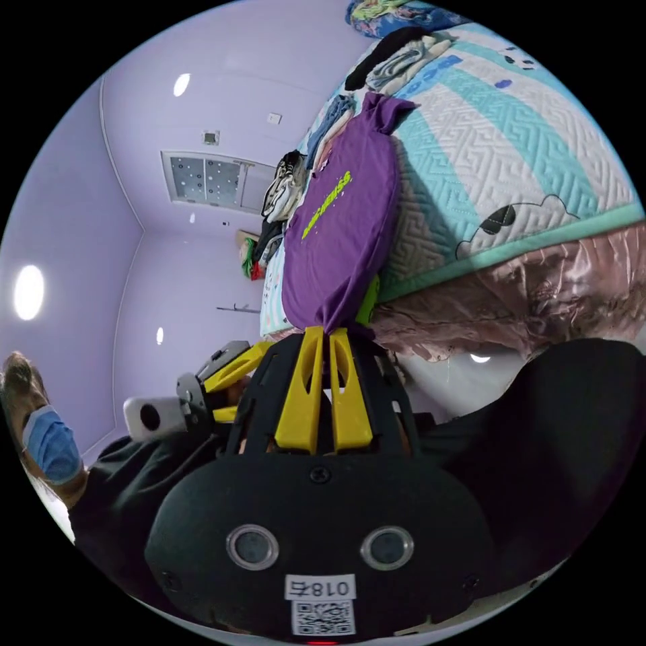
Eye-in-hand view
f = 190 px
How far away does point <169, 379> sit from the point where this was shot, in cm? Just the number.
216.6
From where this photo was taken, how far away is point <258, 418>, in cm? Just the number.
6.4
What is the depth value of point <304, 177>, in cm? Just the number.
74.0
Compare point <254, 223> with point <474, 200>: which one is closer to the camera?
point <474, 200>
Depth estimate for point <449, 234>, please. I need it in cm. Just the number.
16.4
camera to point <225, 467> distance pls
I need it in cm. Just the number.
4.4
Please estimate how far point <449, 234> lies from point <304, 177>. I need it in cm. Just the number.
88.3
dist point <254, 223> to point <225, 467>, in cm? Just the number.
296.5
